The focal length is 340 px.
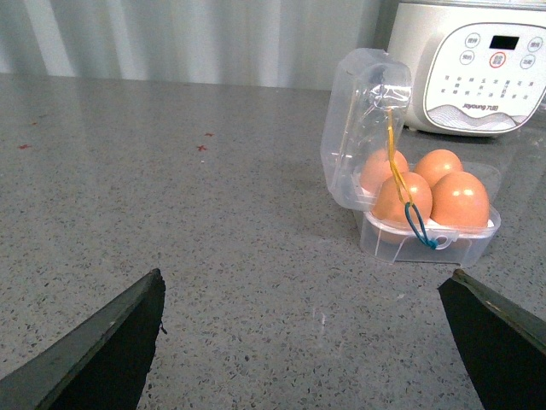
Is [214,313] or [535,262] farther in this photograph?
[535,262]

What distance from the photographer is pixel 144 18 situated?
65.6 cm

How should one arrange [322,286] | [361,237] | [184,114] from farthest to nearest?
[184,114] > [361,237] > [322,286]

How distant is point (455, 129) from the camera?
46.6 centimetres

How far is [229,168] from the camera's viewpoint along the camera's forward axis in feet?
1.240

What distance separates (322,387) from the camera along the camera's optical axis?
17.2 centimetres

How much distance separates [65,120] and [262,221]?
1.218 feet

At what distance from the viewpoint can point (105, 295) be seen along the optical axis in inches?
8.51

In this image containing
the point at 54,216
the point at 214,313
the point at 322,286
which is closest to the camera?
the point at 214,313

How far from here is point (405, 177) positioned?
0.796ft

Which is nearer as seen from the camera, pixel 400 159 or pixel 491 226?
pixel 491 226

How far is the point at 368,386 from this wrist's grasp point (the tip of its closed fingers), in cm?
10.7

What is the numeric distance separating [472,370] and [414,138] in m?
0.451

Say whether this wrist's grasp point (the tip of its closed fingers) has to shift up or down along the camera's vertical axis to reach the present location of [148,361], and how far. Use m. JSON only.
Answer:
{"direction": "down", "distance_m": 0.019}

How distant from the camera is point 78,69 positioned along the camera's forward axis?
0.707m

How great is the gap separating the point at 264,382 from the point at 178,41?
685mm

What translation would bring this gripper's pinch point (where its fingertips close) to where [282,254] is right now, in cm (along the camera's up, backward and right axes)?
(-1.2, -15.6, -0.1)

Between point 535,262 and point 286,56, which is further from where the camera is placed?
point 286,56

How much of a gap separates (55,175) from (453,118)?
48.8 cm

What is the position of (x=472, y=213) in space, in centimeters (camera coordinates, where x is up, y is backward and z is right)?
(-0.3, -23.6, 13.9)

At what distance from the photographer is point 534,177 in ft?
1.322

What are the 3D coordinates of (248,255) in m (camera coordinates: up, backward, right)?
(-0.034, -0.254, -0.018)

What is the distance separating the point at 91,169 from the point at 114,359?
0.336 metres

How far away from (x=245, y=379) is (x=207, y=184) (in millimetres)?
212

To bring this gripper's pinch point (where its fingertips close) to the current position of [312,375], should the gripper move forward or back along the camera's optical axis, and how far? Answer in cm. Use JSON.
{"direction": "forward", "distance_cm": 7.5}

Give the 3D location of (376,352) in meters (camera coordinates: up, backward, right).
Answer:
(-0.080, -0.191, 0.059)

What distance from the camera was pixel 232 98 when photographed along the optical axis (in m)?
0.629
